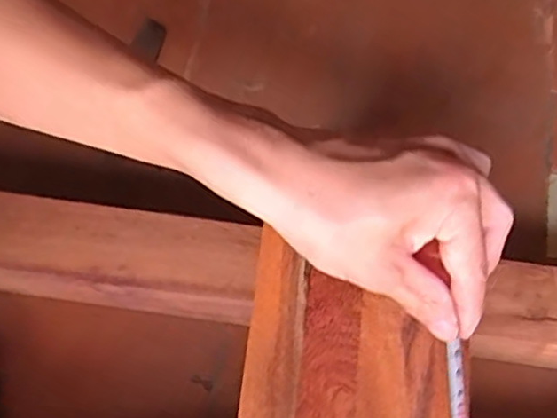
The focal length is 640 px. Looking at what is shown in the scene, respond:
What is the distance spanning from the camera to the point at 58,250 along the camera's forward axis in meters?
0.427

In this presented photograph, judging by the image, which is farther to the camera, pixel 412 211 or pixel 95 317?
pixel 95 317

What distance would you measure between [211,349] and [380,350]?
15.2 cm

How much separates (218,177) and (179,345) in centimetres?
20.3

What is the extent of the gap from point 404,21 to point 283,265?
0.318m

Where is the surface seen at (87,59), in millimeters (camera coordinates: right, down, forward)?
(-83, -64, 293)

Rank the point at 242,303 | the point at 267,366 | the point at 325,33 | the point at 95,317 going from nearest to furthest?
the point at 267,366, the point at 242,303, the point at 95,317, the point at 325,33

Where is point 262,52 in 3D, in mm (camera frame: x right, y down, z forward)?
(-12, -129, 560)

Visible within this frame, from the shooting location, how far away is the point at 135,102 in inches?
11.33

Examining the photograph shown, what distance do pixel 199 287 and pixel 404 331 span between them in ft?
0.462

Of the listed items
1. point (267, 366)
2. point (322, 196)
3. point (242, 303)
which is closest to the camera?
point (322, 196)

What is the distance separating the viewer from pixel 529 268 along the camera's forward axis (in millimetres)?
414

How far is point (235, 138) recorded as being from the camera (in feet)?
0.915

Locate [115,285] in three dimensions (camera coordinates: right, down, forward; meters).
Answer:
(-0.106, 0.051, 0.422)

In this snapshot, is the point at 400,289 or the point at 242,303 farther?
the point at 242,303

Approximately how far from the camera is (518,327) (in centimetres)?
39.6

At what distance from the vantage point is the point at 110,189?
19.84 inches

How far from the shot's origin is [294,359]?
1.116 feet

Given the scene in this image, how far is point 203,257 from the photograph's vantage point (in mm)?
422

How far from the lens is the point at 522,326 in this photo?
0.396 metres

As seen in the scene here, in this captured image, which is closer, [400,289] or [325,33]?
[400,289]

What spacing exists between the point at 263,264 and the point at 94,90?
5.08 inches
